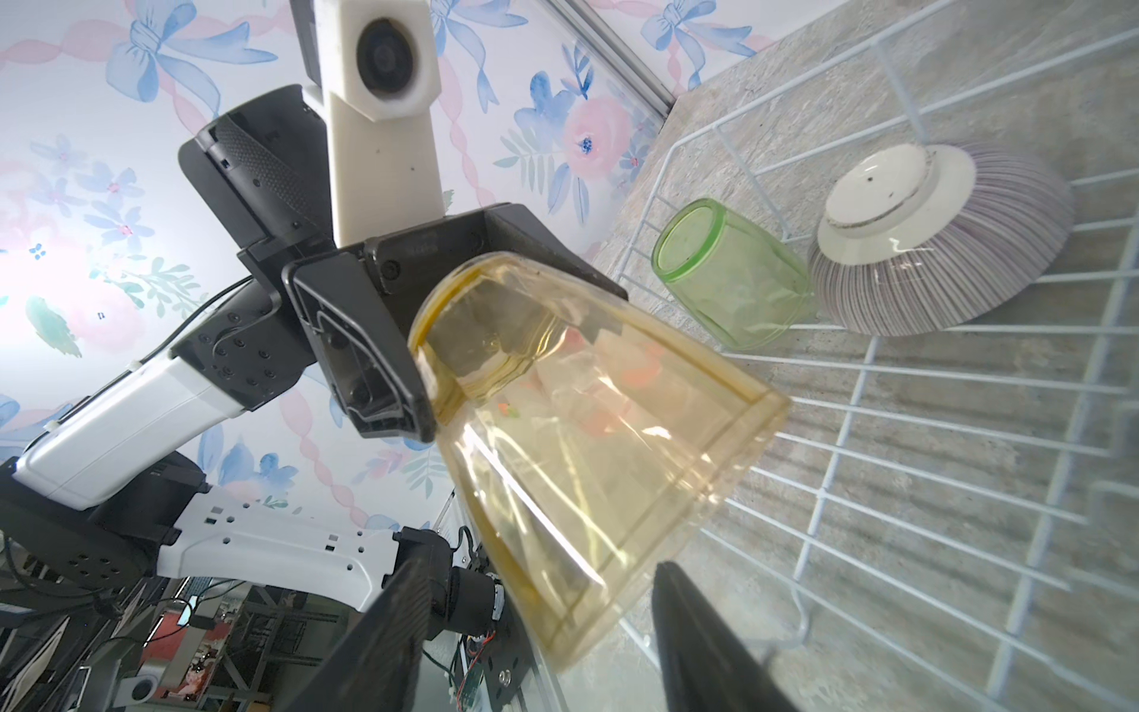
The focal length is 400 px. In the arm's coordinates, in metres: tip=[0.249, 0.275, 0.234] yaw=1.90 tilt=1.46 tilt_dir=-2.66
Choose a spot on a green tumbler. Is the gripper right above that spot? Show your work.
Green tumbler: at (733, 272)
Where the gripper would land: below the image
Error right in the image ≈ 0.062 m
Error up in the image ≈ 0.202 m
Image right, in the arm's axes = (cos(yaw), sin(yaw)) = (cos(1.90), sin(1.90)) = (-0.323, 0.946)
Image up, in the arm's axes = (-sin(yaw), cos(yaw)) = (-0.946, -0.323)
Move = error right × image right + error up × image up = 0.062 × (-0.323, 0.946) + 0.202 × (-0.946, -0.323) = (-0.211, -0.007) m
Target = tip + move = (0.249, 0.275) + (-0.211, -0.007) = (0.038, 0.268) m
Length of the move = √((-0.211)² + (-0.007)²) = 0.211 m
Lined up (within 0.02 m)? 0.211 ≥ 0.02, so no
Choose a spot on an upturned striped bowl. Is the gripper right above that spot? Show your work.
Upturned striped bowl: at (944, 247)
Where the gripper would land: below the image
Error right in the image ≈ 0.136 m
Error up in the image ≈ 0.137 m
Image right, in the arm's axes = (cos(yaw), sin(yaw)) = (cos(1.90), sin(1.90)) = (-0.323, 0.946)
Image up, in the arm's axes = (-sin(yaw), cos(yaw)) = (-0.946, -0.323)
Move = error right × image right + error up × image up = 0.136 × (-0.323, 0.946) + 0.137 × (-0.946, -0.323) = (-0.174, 0.084) m
Target = tip + move = (0.249, 0.275) + (-0.174, 0.084) = (0.075, 0.359) m
Length of the move = √((-0.174)² + 0.084²) = 0.193 m
Lined up (within 0.02 m)? 0.193 ≥ 0.02, so no
